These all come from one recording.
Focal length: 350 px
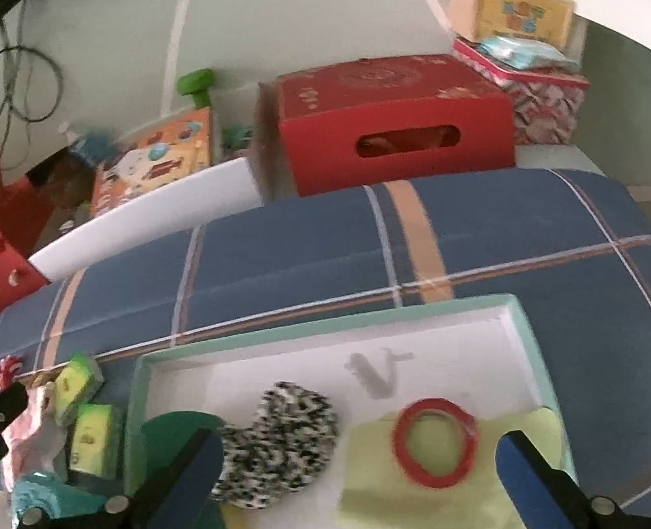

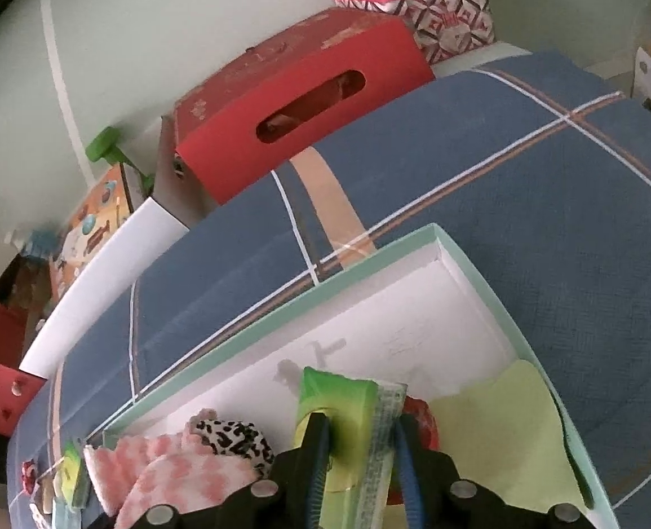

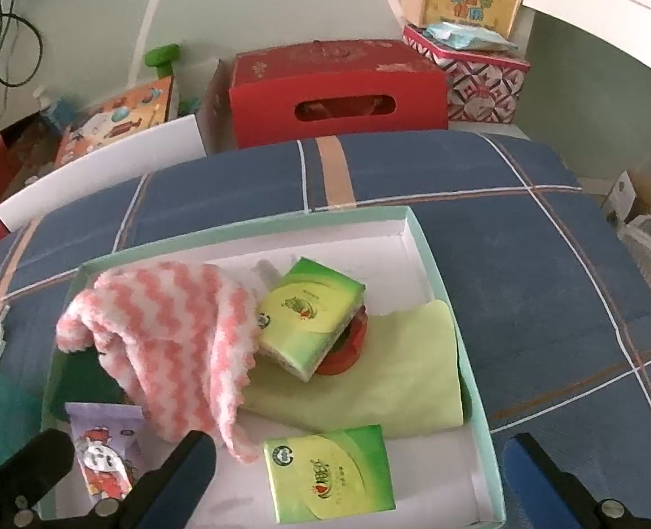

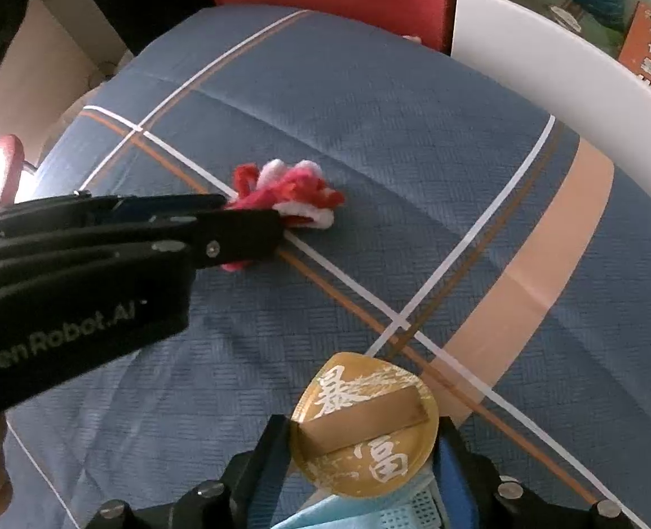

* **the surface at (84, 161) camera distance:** 7.9 inches
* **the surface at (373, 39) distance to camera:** 7.8 inches
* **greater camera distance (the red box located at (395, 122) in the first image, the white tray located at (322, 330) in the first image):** the red box
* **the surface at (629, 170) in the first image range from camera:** 31.8 inches
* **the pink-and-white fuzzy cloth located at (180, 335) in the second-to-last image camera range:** 7.0 inches
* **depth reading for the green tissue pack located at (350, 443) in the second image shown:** 4.2 inches
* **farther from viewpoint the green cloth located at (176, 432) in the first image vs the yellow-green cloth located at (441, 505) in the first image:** the green cloth
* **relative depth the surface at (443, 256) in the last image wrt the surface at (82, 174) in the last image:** -2.2 inches
